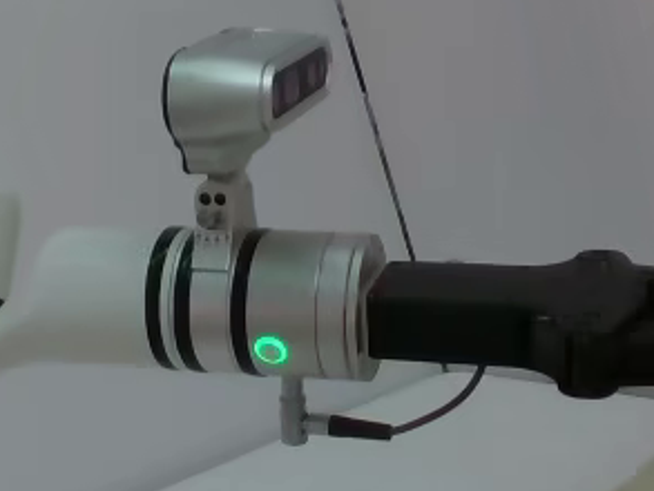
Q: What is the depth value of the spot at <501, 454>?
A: 869 millimeters
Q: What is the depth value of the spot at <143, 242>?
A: 553 millimeters
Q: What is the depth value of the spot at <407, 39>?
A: 1013 millimeters
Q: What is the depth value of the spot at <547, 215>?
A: 941 millimeters
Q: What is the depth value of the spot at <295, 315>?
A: 528 millimeters
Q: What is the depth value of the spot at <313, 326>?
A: 527 millimeters
